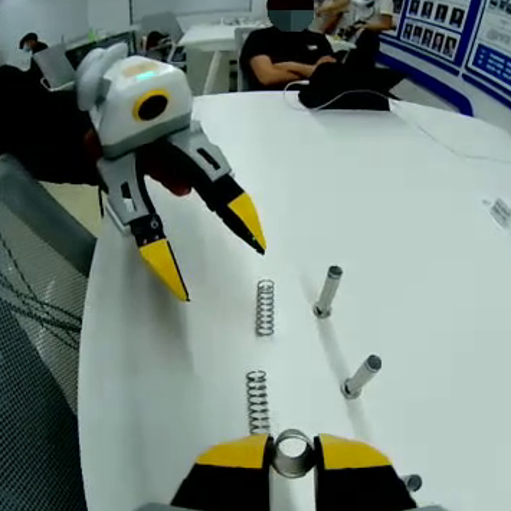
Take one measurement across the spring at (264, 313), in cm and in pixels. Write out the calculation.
Real span ~ 5.0 cm
Opposite edges: (264, 279), (264, 334)
Span in the image = 334 - 279 = 55 px
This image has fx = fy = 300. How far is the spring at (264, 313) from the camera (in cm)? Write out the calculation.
Distance from the camera = focal length * real span / span in the image = 300 * 5.0 / 55 = 27.3 cm
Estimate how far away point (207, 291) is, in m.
0.275
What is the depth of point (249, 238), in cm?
23.0
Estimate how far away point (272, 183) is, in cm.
38.3
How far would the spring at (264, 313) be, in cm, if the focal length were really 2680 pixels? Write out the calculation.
Distance from the camera = focal length * real span / span in the image = 2680 * 5.0 / 55 = 243.6 cm
